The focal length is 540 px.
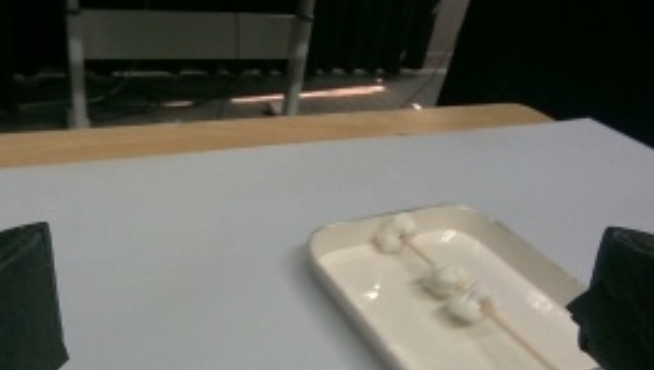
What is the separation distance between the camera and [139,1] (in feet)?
6.047

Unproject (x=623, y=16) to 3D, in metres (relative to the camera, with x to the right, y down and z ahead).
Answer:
(0.556, -0.318, 1.103)

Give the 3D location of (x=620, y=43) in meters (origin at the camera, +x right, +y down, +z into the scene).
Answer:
(0.557, -0.269, 1.110)

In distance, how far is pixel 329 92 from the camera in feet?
7.837

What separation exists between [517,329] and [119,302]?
226 millimetres

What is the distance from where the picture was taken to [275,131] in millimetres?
537

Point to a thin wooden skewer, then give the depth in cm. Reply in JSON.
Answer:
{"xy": [536, 353], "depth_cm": 29.7}

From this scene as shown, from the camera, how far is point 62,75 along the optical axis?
1.962 meters

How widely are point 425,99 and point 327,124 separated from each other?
201.6cm

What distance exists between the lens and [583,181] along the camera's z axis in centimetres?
52.1

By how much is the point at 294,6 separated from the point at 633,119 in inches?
56.13

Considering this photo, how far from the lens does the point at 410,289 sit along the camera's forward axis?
330 millimetres

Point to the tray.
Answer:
(364, 309)

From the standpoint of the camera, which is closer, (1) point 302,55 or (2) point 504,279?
(2) point 504,279

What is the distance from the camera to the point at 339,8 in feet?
7.944

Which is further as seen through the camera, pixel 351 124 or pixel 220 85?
pixel 220 85

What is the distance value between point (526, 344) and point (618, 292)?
9.41 inches

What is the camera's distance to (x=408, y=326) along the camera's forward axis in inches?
11.83

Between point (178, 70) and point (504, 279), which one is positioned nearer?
point (504, 279)
